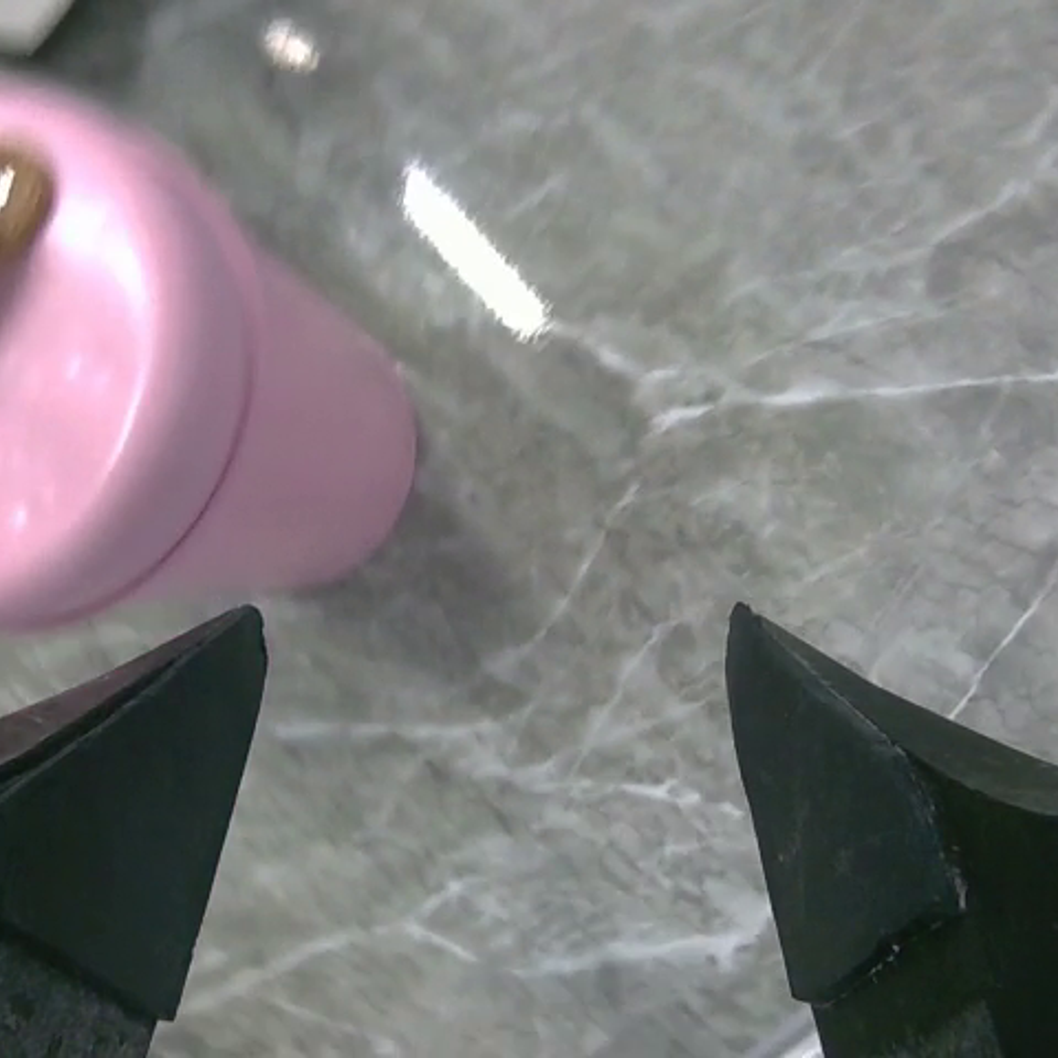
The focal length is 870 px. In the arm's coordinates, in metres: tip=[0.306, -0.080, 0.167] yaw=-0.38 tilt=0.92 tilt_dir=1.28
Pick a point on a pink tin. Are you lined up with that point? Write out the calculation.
Pink tin: at (173, 424)
Going straight down, the gripper lands at: (564, 596)
Error right in the image ~ -0.058 m
Error up in the image ~ 0.037 m
Image right, in the arm's axes = (cos(yaw), sin(yaw)) = (cos(-0.38), sin(-0.38)) = (0.929, -0.371)
Image up, in the arm's axes = (-sin(yaw), cos(yaw)) = (0.371, 0.929)
Move = error right * image right + error up * image up = -0.058 * (0.929, -0.371) + 0.037 * (0.371, 0.929) = (-0.040, 0.056) m
Goal = tip + move = (0.306, -0.080) + (-0.040, 0.056) = (0.266, -0.024) m
Distance to move = sqrt((-0.040)**2 + 0.056**2) = 0.069 m
Lined up (within 0.02 m)? 0.069 >= 0.02, so no
